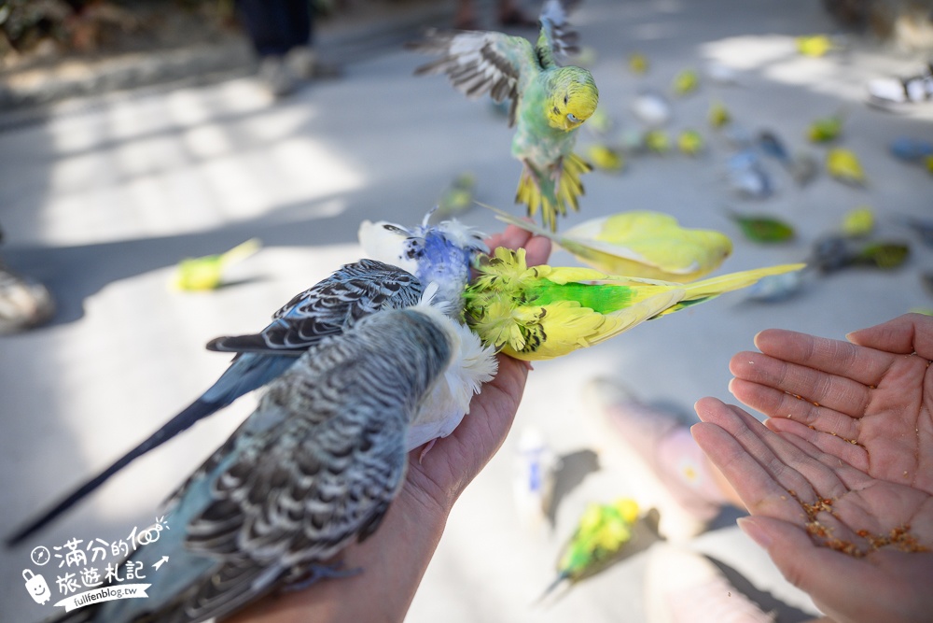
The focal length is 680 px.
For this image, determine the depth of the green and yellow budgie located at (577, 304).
Roughly 279 mm.
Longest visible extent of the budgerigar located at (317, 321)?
Looks like 216 mm.
